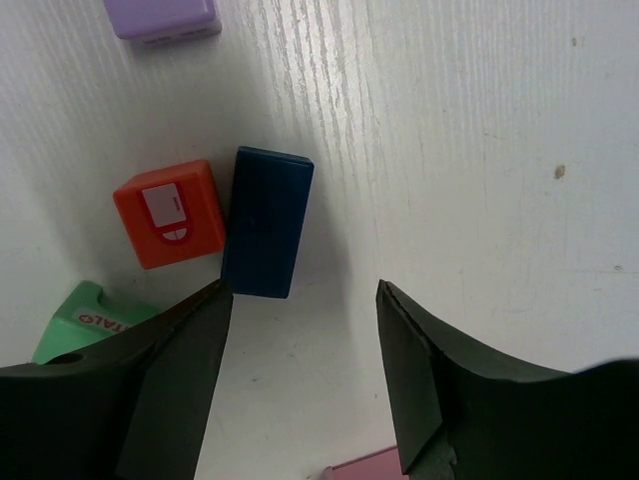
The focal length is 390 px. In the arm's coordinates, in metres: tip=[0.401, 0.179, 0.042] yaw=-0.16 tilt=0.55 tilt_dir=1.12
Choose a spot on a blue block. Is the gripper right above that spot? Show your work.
Blue block: pixel (265, 222)
Where the gripper would land: (297, 270)
Gap right in the image ~ -0.013 m
Gap up in the image ~ 0.022 m
Image right, in the arm's axes = (cos(yaw), sin(yaw)) = (cos(-0.16), sin(-0.16)) = (0.987, -0.159)
Image up, in the arm's axes = (-sin(yaw), cos(yaw)) = (0.159, 0.987)
Move = gap right * image right + gap up * image up = -0.013 * (0.987, -0.159) + 0.022 * (0.159, 0.987) = (-0.009, 0.024) m
New position = tip + move = (0.401, 0.179) + (-0.009, 0.024) = (0.392, 0.203) m
Length of the move = sqrt((-0.009)**2 + 0.024**2) = 0.026 m
Lined up (within 0.02 m)? 0.026 >= 0.02, so no
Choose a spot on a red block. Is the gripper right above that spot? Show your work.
Red block: pixel (170, 213)
Where the gripper would land: (297, 270)
Gap right in the image ~ -0.045 m
Gap up in the image ~ 0.031 m
Image right, in the arm's axes = (cos(yaw), sin(yaw)) = (cos(-0.16), sin(-0.16)) = (0.987, -0.159)
Image up, in the arm's axes = (-sin(yaw), cos(yaw)) = (0.159, 0.987)
Move = gap right * image right + gap up * image up = -0.045 * (0.987, -0.159) + 0.031 * (0.159, 0.987) = (-0.039, 0.038) m
New position = tip + move = (0.401, 0.179) + (-0.039, 0.038) = (0.362, 0.217) m
Length of the move = sqrt((-0.039)**2 + 0.038**2) = 0.054 m
Lined up (within 0.02 m)? 0.054 >= 0.02, so no
